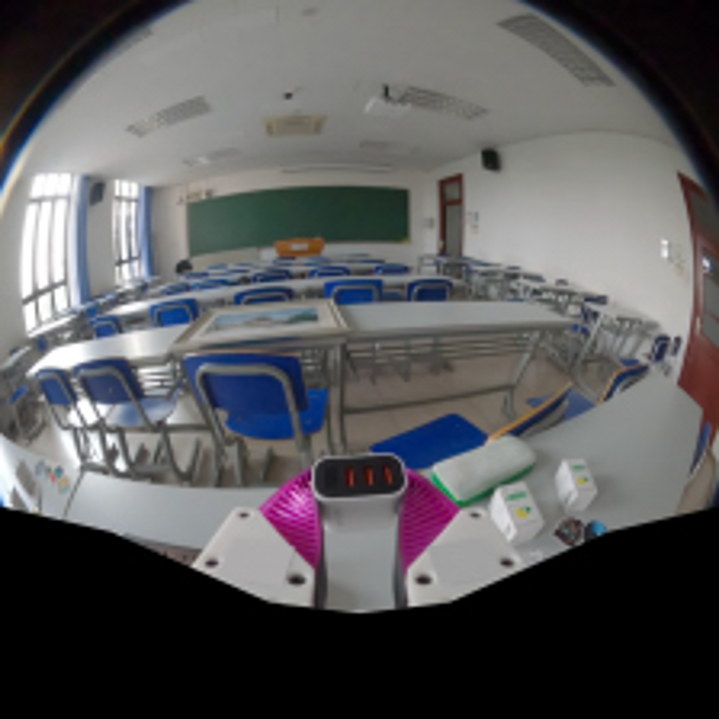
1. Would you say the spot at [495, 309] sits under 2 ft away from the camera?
no
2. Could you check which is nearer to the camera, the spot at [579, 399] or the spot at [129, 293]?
spot at [579, 399]
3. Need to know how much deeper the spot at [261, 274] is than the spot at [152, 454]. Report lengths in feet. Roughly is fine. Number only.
4
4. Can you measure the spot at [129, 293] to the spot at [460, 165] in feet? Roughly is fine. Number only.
23
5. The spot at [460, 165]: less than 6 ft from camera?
no
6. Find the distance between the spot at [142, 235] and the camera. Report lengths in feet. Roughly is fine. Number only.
15
